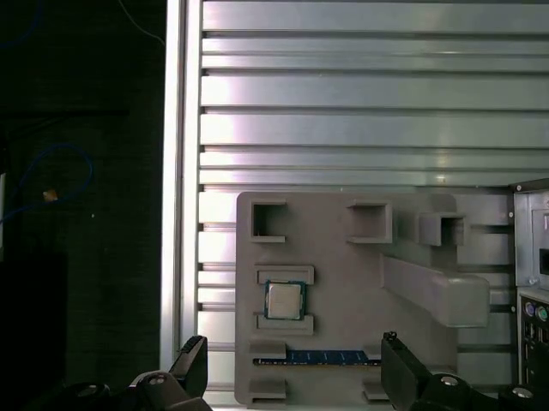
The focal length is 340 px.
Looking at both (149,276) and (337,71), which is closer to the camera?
(337,71)

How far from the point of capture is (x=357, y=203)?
30.5 centimetres

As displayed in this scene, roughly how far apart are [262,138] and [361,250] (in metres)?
0.150

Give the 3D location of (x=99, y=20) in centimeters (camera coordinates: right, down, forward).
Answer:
(-65.1, -70.3, 124.7)

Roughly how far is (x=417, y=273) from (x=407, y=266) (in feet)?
0.060

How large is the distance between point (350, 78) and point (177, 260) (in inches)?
10.16

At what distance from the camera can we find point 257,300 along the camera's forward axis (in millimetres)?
333

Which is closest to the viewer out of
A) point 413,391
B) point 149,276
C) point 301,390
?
point 413,391

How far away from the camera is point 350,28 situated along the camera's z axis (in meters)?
0.350

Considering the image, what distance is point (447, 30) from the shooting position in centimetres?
34.9

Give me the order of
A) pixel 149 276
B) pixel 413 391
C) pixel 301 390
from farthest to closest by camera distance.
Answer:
pixel 149 276
pixel 301 390
pixel 413 391

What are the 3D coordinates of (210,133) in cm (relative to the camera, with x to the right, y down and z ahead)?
(-6.6, -7.9, 34.7)

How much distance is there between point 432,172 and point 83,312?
4.144ft

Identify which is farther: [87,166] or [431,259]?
[87,166]

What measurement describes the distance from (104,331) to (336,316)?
113.7 cm

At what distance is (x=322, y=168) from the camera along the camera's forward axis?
34.6 cm

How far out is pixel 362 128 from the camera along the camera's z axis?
1.136 feet

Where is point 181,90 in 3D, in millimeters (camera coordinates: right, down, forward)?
(-97, -124, 351)

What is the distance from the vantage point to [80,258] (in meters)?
1.207

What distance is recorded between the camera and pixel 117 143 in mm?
1229

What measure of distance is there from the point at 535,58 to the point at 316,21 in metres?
0.230

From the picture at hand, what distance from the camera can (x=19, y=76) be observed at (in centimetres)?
123.7
